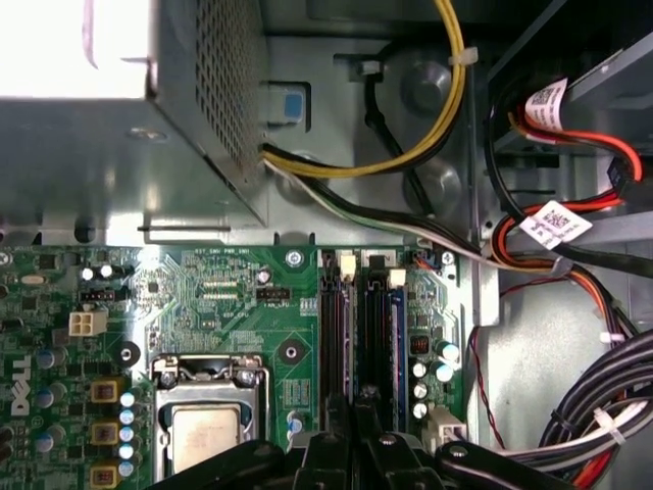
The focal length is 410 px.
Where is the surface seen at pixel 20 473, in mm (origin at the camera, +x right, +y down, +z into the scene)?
(-135, 99, 178)

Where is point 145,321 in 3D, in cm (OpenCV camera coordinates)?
(-8.3, 3.2, 18.5)

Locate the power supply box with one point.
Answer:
(123,143)

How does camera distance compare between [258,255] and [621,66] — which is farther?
[258,255]

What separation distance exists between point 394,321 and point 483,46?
148 mm

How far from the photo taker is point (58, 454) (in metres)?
0.179

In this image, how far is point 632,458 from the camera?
8.38 inches

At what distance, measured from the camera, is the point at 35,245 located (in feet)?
0.619

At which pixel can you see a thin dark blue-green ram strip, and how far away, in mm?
(396, 338), 168 mm

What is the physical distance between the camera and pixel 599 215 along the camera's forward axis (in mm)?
137

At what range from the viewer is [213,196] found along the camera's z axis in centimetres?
11.4

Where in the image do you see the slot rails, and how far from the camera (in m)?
[336, 316], 0.185 m

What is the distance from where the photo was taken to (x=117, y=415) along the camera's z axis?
17.8cm

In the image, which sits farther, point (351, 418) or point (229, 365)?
point (229, 365)

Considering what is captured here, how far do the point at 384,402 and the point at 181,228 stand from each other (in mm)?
121

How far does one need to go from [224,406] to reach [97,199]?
10.7 cm

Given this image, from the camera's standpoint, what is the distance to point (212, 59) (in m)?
0.081

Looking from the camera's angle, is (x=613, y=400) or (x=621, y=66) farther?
(x=613, y=400)

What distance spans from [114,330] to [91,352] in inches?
0.57

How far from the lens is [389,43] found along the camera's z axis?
0.209m
